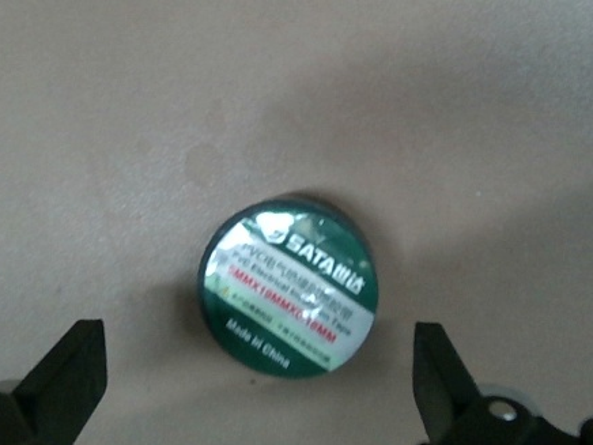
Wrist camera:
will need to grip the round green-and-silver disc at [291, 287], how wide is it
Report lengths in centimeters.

Maybe 5.0 cm.

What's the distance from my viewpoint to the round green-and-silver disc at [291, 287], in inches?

5.7 in from the camera.

